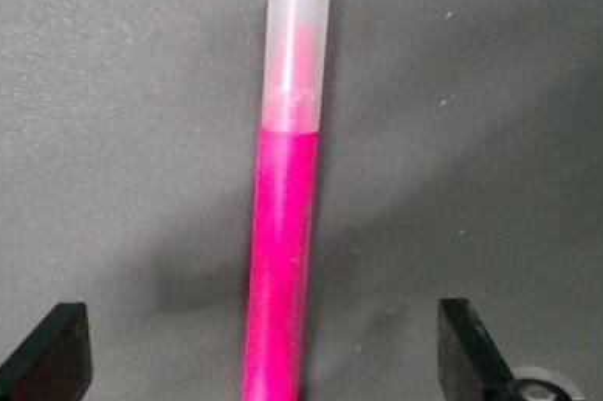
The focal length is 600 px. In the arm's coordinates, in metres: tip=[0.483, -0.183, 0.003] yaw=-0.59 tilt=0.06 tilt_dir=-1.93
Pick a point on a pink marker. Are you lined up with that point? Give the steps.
Pink marker: pixel (285, 277)
Going straight down, the gripper lands at: (266, 338)
Gap right in the picture ≈ 0.006 m
Gap up in the picture ≈ 0.018 m
Picture right, in the arm's axes = (cos(yaw), sin(yaw)) = (cos(-0.59), sin(-0.59)) = (0.831, -0.556)
Picture up, in the arm's axes = (-sin(yaw), cos(yaw)) = (0.556, 0.831)
Move = gap right × picture right + gap up × picture up = 0.006 × (0.831, -0.556) + 0.018 × (0.556, 0.831) = (0.015, 0.012) m
Target = tip + move = (0.483, -0.183) + (0.015, 0.012) = (0.498, -0.171) m
Distance to move = √(0.015² + 0.012²) = 0.019 m
Lined up (within 0.02 m)? 0.019 < 0.02, so yes
